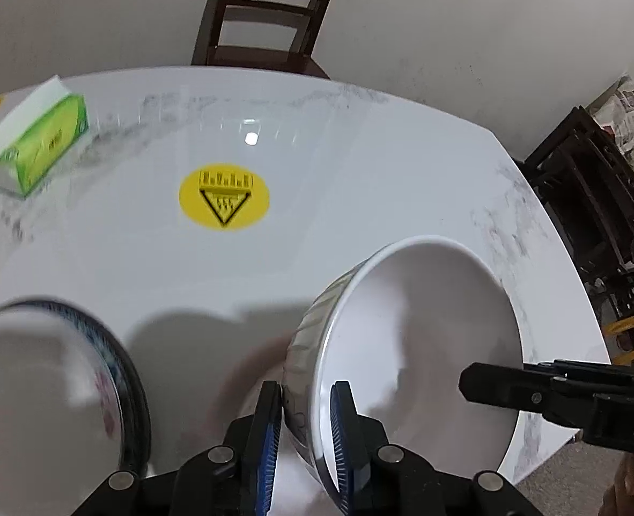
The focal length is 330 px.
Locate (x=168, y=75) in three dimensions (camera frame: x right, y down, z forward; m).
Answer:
(-0.240, -0.313, 0.452)

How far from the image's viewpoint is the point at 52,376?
0.183 metres

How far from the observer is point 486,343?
0.472 feet

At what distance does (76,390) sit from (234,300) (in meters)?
0.156

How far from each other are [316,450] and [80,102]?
0.436m

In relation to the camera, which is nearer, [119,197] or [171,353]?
[171,353]

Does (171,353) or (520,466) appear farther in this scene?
(520,466)

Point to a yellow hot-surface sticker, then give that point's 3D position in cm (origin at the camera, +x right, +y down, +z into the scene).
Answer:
(223,195), at (-9.9, -6.9, 34.2)

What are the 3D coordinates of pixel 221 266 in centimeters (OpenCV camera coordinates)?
(-8.7, 0.7, 29.4)

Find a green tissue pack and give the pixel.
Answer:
(35, 149)

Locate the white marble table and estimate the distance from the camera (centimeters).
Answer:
[363, 168], 44.7 centimeters

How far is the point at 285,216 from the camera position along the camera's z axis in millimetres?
352

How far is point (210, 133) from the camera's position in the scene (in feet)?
1.289

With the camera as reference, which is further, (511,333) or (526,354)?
(526,354)

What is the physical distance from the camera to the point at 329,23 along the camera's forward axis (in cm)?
94.1

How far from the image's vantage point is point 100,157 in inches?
12.64

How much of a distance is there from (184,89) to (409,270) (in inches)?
18.46

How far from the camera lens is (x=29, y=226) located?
0.247 metres

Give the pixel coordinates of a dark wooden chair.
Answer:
[266, 11]

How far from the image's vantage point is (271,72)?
1.765 ft

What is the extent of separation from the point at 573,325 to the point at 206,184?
0.623m

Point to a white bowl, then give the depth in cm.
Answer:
(411, 349), 15.8 cm
